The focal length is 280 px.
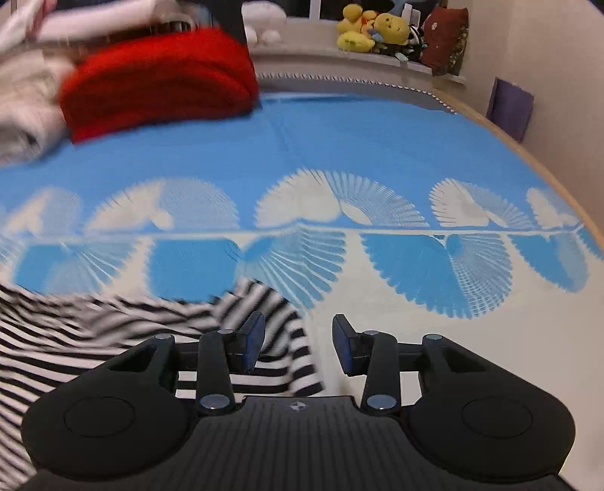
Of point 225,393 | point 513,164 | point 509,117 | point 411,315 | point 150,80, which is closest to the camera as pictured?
point 225,393

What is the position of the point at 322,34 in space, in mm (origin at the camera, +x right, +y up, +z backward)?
(157, 1428, -1432)

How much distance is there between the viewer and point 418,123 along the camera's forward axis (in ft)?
2.42

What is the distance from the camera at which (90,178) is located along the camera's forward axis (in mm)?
478

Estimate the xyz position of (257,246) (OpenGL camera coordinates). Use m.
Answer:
(-0.054, 0.008, -0.367)

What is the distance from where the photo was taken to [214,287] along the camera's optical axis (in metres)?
0.32

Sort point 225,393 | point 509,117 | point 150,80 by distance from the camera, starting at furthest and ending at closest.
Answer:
point 509,117 > point 150,80 > point 225,393

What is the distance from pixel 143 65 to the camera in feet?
1.60

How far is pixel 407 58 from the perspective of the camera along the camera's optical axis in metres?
1.03

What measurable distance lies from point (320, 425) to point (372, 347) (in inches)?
1.64

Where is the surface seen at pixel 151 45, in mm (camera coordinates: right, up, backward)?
(-374, 529, -500)

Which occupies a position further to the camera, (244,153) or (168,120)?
(168,120)

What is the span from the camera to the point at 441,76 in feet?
3.32

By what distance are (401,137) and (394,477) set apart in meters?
0.74

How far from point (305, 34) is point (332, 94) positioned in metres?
1.01

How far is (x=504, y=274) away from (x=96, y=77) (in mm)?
963

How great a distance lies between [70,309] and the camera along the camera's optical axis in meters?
0.23

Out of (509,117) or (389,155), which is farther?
(509,117)

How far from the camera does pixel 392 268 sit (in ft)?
1.15

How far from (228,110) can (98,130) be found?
1.286 ft

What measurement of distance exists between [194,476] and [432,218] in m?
0.47

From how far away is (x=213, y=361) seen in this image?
76 mm

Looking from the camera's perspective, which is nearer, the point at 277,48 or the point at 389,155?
the point at 389,155
